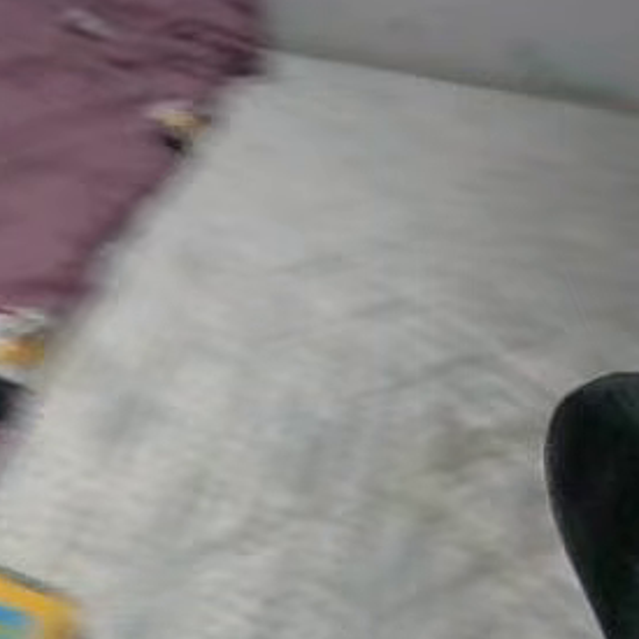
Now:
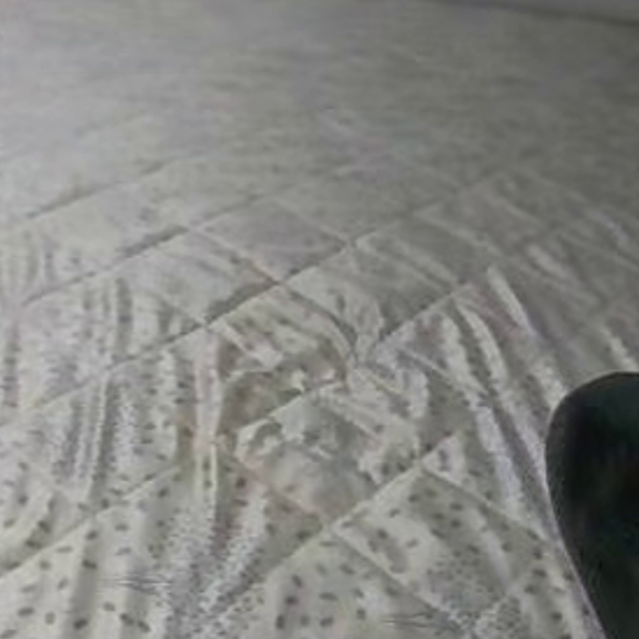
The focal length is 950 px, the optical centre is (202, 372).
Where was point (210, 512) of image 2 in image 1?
[399, 537]
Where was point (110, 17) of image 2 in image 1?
[368, 117]
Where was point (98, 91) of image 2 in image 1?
[349, 179]
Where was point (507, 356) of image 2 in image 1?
out of view
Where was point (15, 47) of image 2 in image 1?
[280, 136]
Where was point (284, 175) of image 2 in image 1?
[513, 266]
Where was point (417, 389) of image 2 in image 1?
hidden
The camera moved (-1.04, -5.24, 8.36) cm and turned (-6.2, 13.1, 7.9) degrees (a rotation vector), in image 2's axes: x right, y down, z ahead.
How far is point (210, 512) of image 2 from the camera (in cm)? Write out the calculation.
Match in image 1: (399, 537)
Lens distortion: small
Without the rotation = (399, 537) rotated by (6.2, -13.1, -7.9) degrees = (192, 417)
Disparity in y = 417 - 512 = -95 px
Pixels from centre = 417 - 372 = 45 px
Depth = (focal length × move down - pixels from centre × move ahead) / disparity = (950 × (-5.24) - 45 × 8.36) / (-95) = (-4978 - 376.2) / (-95) = -5354.2 / (-95) = 56.4 cm
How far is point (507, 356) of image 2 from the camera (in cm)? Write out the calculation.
Match in image 1: out of view, so can't triangulate
Depth ≈ 71.9 cm
